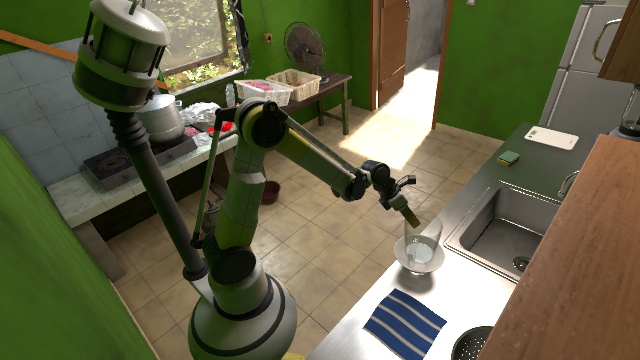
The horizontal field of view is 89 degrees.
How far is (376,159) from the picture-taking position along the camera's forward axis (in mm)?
3374

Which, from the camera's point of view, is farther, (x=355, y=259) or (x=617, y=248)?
(x=355, y=259)

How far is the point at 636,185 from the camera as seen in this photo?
519mm

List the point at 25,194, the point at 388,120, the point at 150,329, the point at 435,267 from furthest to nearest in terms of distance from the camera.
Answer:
1. the point at 388,120
2. the point at 150,329
3. the point at 25,194
4. the point at 435,267

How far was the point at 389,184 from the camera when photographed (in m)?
1.00

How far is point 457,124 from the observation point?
11.575 feet

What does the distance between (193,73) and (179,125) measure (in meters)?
4.37

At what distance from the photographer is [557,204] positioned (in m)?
1.36

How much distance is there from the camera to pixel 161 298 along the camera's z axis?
2.24m

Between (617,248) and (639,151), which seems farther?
(639,151)

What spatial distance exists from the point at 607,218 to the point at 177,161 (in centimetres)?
243.9

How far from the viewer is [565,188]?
42.43 inches

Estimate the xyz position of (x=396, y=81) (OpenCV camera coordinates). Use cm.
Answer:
(107.3, -138.1, 456.9)

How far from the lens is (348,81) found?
4265 millimetres

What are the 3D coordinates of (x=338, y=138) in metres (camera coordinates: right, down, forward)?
(0.215, -0.483, 3.791)

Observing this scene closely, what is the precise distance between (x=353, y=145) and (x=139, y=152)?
2994 mm

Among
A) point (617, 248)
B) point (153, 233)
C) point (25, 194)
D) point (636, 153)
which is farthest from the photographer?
point (153, 233)

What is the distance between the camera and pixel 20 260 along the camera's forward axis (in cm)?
56.7

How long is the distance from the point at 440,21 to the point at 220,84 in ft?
14.46

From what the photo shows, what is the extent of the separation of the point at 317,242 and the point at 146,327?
1.26 meters

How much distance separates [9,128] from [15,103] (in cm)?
16.3

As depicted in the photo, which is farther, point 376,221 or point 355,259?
point 376,221

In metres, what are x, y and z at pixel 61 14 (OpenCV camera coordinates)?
(-1.604, -1.027, 2.022)
